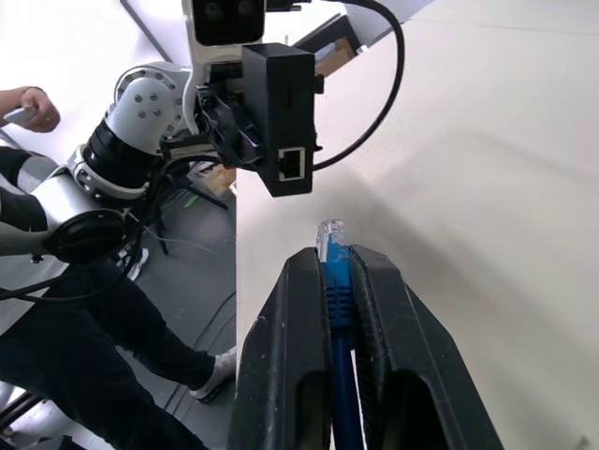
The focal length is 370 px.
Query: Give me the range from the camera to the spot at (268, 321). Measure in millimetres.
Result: About 67 mm.
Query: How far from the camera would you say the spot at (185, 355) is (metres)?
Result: About 0.992 m.
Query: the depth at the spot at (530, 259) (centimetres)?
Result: About 20.5 cm.
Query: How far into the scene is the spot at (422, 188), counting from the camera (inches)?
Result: About 11.7 in.
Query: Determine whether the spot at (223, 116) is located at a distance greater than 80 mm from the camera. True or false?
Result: True.
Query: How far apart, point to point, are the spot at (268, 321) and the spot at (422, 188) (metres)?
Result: About 0.258 m.
